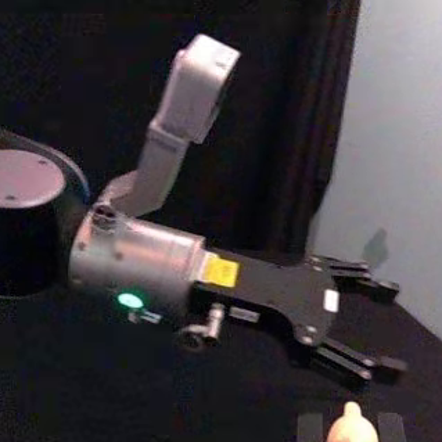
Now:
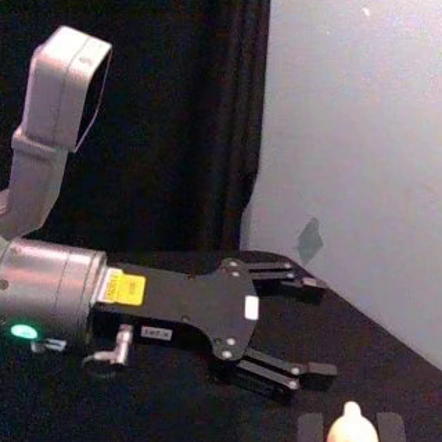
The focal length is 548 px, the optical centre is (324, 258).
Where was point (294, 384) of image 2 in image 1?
[367, 374]
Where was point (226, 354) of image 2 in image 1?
[307, 339]
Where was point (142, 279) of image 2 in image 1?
[235, 264]
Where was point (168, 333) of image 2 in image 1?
[254, 315]
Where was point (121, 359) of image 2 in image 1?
[213, 333]
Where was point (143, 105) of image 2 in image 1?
[229, 110]
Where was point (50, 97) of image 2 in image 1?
[187, 94]
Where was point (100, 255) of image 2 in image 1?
[201, 239]
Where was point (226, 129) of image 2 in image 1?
[304, 137]
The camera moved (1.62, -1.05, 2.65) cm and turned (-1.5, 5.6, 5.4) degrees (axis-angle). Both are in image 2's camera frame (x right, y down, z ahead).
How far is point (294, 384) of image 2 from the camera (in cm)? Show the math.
Same point in image 1: (367, 374)
Lens distortion: small
With the camera's turn undone = (367, 374) rotated by (1.5, -5.6, -5.4) degrees = (323, 357)
Parallax in x = 323 - 294 = 29 px
Pixels from centre = 323 - 324 = -1 px
Depth = (focal length * move right - pixels from centre * move ahead) / parallax = (548 * 1.62 - (-1) * 2.65) / 29 = (887.76 - (-2.65)) / 29 = 890.41 / 29 = 30.7 cm
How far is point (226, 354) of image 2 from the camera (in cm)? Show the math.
Same point in image 1: (307, 339)
Lens distortion: small
With the camera's turn undone = (307, 339) rotated by (1.5, -5.6, -5.4) degrees = (260, 329)
Parallax in x = 260 - 226 = 34 px
Pixels from centre = 260 - 324 = -64 px
Depth = (focal length * move right - pixels from centre * move ahead) / parallax = (548 * 1.62 - (-64) * 2.65) / 34 = (887.76 - (-169.6)) / 34 = 1057.36 / 34 = 31.1 cm
